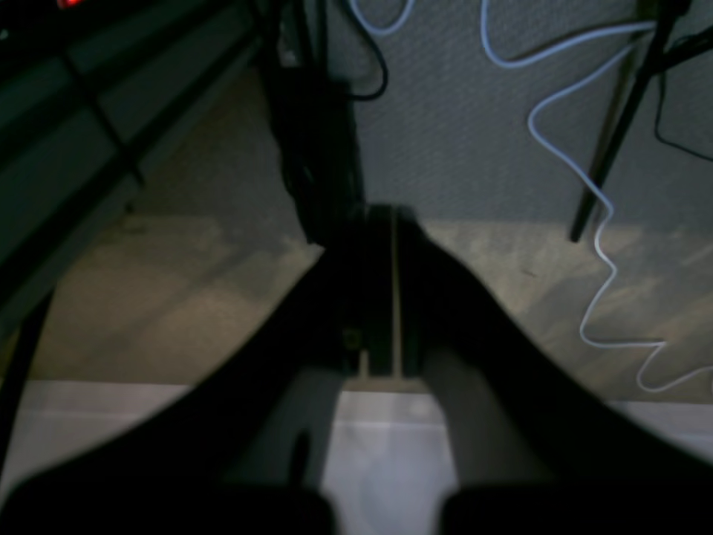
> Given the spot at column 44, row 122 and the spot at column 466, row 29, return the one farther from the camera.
The spot at column 466, row 29
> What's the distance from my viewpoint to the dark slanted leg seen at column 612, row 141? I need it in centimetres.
62.6 centimeters
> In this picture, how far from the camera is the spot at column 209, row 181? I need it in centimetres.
77.5 centimeters
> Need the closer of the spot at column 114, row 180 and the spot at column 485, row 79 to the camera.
The spot at column 114, row 180
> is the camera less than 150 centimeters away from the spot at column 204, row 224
Yes
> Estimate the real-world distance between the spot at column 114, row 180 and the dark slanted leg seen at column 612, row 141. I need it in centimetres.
69.8 centimeters
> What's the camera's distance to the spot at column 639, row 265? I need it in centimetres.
80.4 centimeters
